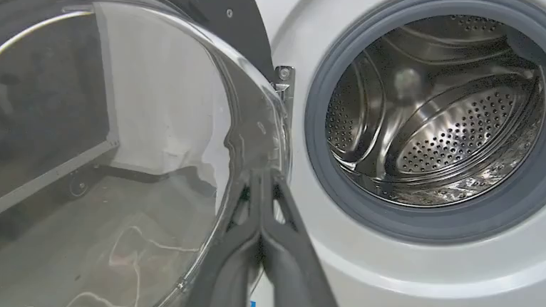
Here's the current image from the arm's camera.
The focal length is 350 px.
In this picture, how far from the camera is the point at (357, 154), in cm?
approximately 84.1 cm
For this image, determine the depth of the point at (460, 65). Use cm.
approximately 69.7 cm
the point at (332, 247) or the point at (452, 102) nearer to camera
the point at (332, 247)
What distance is the point at (289, 80) from the camera at, in cm?
approximately 46.0 cm
distance the point at (452, 102) and the point at (532, 141)
Use cm.
approximately 31.0 cm
Give an estimate of the distance between the point at (357, 154) and the point at (289, 80). Use cm.
approximately 43.3 cm
